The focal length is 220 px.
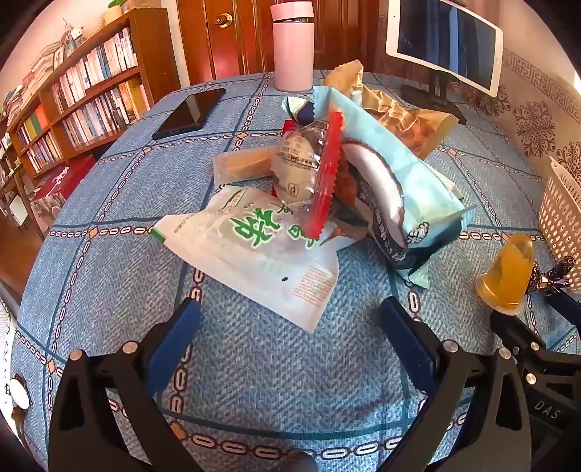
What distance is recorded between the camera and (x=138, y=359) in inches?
2.25

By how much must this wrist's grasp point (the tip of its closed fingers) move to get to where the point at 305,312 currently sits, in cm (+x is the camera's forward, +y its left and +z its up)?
(-2.7, -0.8, -0.1)

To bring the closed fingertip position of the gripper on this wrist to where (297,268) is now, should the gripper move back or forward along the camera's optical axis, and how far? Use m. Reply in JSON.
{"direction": "back", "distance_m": 0.025}

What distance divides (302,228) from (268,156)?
0.078m

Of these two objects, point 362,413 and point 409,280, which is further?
point 409,280

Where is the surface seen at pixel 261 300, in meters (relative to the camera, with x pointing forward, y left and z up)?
(0.108, 0.013, -0.031)

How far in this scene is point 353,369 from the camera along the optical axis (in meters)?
0.091

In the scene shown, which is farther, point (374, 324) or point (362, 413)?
point (374, 324)

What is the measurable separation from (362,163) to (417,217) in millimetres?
33

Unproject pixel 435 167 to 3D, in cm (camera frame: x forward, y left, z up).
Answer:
(18.4, -15.0, 7.2)

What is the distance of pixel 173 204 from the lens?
16.0 cm

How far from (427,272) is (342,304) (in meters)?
0.061

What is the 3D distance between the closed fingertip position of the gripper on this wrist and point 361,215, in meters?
0.067

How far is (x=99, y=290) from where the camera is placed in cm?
11.5

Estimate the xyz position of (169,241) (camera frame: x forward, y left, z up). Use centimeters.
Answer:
(11.3, 6.7, -0.2)

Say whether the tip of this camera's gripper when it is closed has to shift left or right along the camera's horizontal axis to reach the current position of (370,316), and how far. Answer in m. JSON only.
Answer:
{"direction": "right", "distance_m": 0.043}

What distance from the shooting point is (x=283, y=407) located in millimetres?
82

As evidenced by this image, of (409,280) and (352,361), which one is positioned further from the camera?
(409,280)

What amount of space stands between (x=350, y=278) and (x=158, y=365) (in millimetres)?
104

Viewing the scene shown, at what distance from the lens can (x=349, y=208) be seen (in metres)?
0.143

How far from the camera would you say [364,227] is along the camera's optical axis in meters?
0.140

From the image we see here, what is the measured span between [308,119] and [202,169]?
109 mm

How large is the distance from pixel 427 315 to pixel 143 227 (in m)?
0.205

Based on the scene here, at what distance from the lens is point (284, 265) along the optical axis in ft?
0.346

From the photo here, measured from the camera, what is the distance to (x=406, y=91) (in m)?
0.333
